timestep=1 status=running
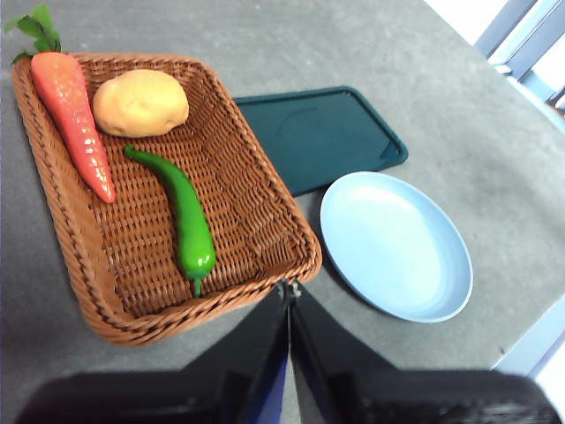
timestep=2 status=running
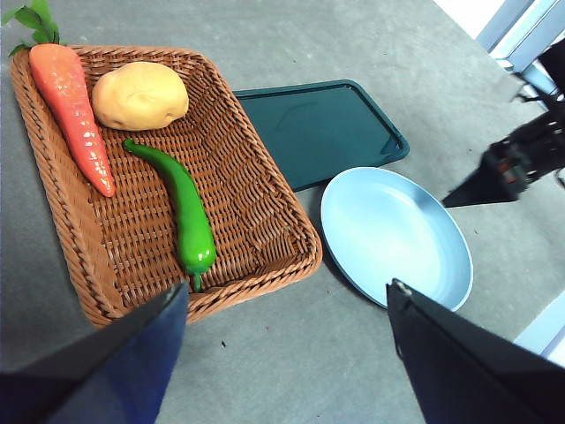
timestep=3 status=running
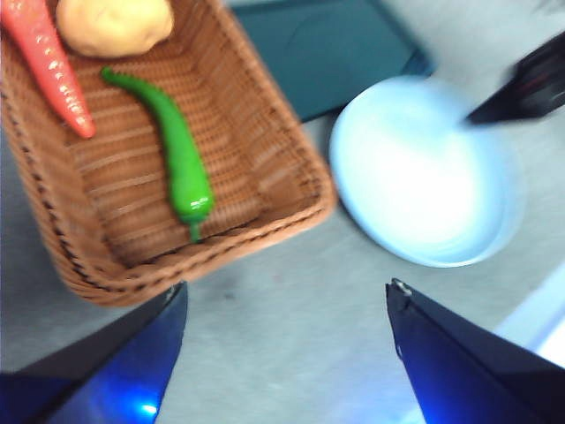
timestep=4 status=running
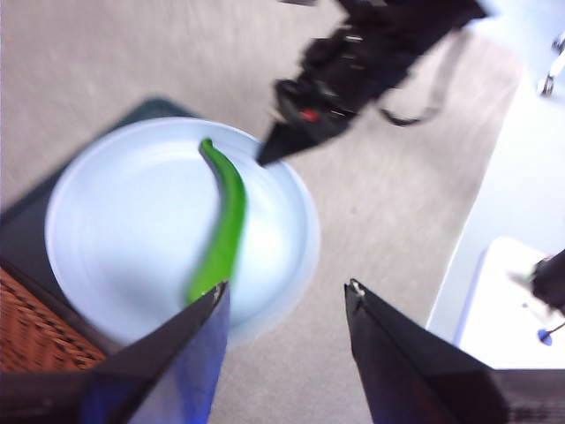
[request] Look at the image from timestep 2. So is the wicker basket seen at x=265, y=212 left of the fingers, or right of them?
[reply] Left, that's it.
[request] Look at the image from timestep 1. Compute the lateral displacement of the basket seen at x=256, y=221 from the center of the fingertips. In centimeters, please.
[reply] Around 3.3 cm left.
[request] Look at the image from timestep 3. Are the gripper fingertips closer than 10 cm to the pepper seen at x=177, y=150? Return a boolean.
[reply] False
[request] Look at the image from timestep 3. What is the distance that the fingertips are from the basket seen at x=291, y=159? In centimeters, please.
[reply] 20.6 cm from the fingertips.
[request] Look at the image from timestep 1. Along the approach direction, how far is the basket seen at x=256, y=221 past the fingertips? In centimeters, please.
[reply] Close to 25.5 cm.
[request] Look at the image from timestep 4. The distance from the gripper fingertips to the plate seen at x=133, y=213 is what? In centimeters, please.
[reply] That's about 26.1 cm.
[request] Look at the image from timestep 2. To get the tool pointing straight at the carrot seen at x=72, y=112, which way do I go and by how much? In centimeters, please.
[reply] That's 18.5 cm left and 3.1 cm up.
